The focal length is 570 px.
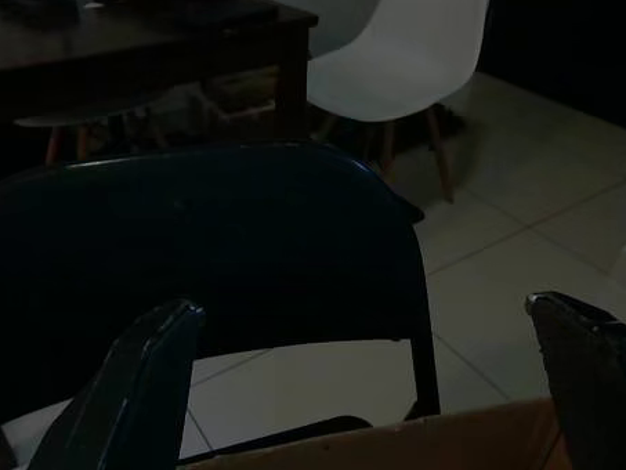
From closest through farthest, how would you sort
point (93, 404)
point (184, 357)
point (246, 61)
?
point (93, 404)
point (184, 357)
point (246, 61)

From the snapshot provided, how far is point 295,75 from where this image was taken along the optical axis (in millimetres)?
927

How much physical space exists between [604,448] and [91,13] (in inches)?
36.64

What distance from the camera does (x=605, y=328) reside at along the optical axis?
0.287 feet

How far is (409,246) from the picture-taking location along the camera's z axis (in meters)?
0.490

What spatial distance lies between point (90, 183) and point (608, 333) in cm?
39.5

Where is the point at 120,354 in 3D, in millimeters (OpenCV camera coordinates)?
(-28, 18, 84)

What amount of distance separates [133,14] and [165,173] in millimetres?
532

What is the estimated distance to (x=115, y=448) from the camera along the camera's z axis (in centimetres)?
6.9

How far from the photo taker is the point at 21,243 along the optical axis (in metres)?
0.401

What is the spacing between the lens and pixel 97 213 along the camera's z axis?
41.7 centimetres

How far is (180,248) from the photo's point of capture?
438mm

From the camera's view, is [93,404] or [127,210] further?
[127,210]

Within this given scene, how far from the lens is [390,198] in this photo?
484 millimetres

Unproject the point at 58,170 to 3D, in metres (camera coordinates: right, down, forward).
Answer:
(-0.186, -0.047, 0.416)

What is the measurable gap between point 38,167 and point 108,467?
0.400m

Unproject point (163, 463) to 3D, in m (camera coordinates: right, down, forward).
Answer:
(-0.022, 0.034, 0.085)

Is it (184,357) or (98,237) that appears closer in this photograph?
(184,357)

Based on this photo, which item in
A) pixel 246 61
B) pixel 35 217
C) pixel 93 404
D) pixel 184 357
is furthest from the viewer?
pixel 246 61

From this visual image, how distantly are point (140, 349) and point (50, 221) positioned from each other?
0.362 meters

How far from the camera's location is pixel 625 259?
1.387 metres

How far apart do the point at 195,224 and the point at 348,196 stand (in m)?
0.127

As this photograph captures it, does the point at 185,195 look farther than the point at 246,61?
No
